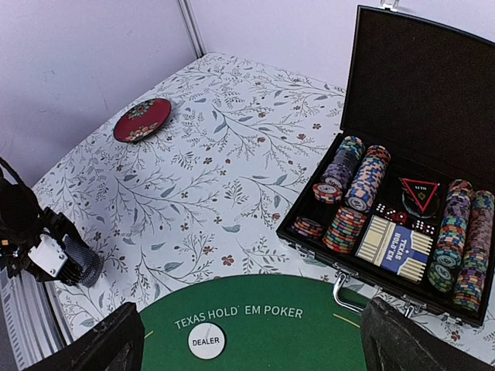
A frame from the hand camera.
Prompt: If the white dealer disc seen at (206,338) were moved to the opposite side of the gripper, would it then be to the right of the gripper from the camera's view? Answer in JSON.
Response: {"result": "yes"}

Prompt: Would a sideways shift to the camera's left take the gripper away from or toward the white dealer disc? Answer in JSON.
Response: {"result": "toward"}

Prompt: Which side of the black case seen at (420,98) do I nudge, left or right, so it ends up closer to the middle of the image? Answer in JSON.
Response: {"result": "right"}

